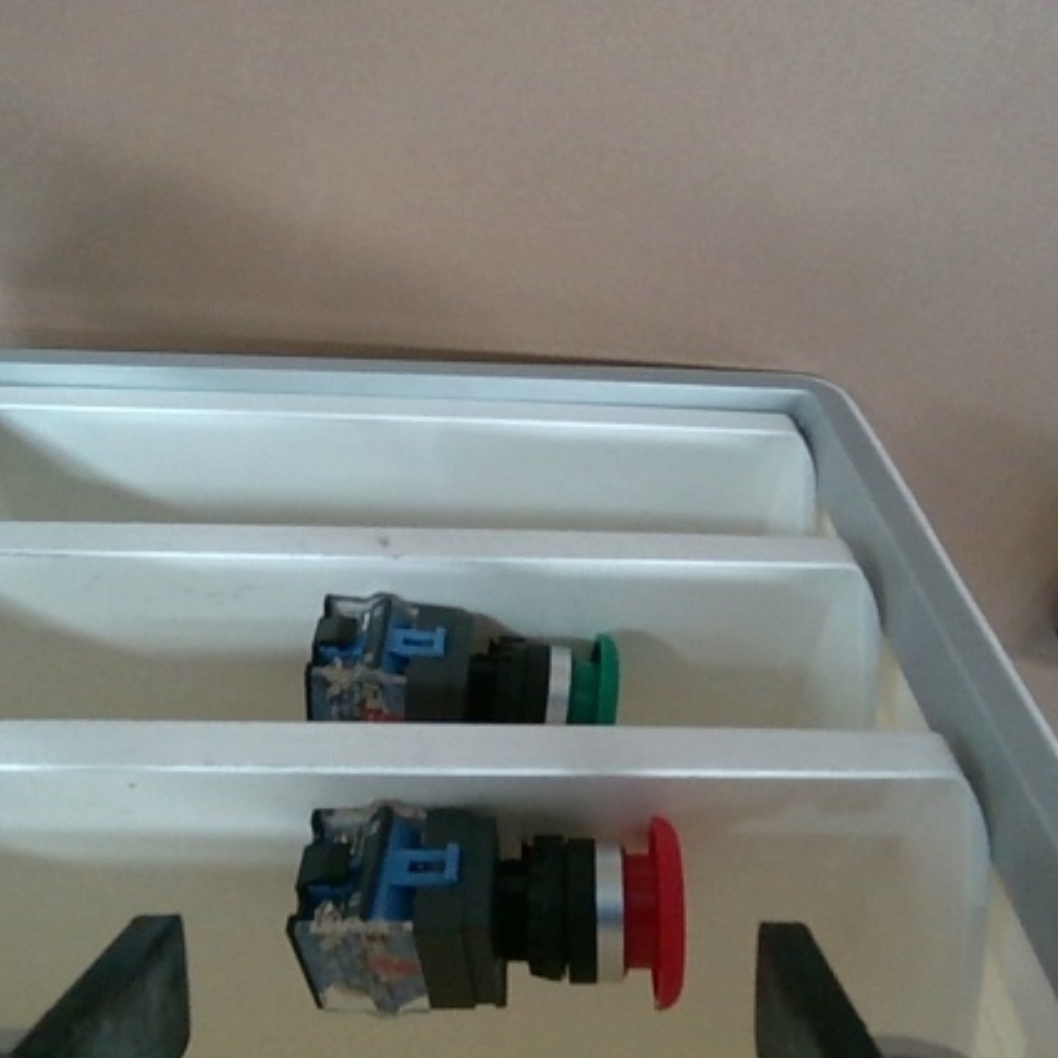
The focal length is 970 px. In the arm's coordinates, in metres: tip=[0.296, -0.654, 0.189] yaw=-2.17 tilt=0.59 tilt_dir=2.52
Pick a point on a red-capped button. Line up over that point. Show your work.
Red-capped button: at (490, 907)
Going straight down, the gripper lands at: (480, 797)
Gap right in the picture ≈ 0.002 m
Gap up in the picture ≈ -0.012 m
Picture right, in the arm's axes = (cos(yaw), sin(yaw)) = (cos(-2.17), sin(-2.17)) = (-0.564, -0.826)
Picture up, in the arm's axes = (-sin(yaw), cos(yaw)) = (0.826, -0.564)
Move = gap right × picture right + gap up × picture up = 0.002 × (-0.564, -0.826) + (-0.012) × (0.826, -0.564) = (-0.011, 0.005) m
Goal = tip + move = (0.296, -0.654) + (-0.011, 0.005) = (0.285, -0.649) m
Distance to move = √((-0.011)² + 0.005²) = 0.012 m
Already lined up (within 0.02 m)? 0.012 < 0.02, so yes
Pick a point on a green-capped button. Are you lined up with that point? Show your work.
Green-capped button: at (467, 679)
Going straight down, the gripper lands at: (480, 797)
Gap right in the picture ≈ -0.006 m
Gap up in the picture ≈ -0.011 m (measured in the arm's xy plane; from this camera angle, the point appears above the landing spot)
Picture right, in the arm's axes = (cos(yaw), sin(yaw)) = (cos(-2.17), sin(-2.17)) = (-0.564, -0.826)
Picture up, in the arm's axes = (-sin(yaw), cos(yaw)) = (0.826, -0.564)
Move = gap right × picture right + gap up × picture up = -0.006 × (-0.564, -0.826) + (-0.011) × (0.826, -0.564) = (-0.006, 0.011) m
Goal = tip + move = (0.296, -0.654) + (-0.006, 0.011) = (0.290, -0.643) m
Distance to move = √((-0.006)² + 0.011²) = 0.013 m
Lined up (within 0.02 m)? 0.013 < 0.02, so yes
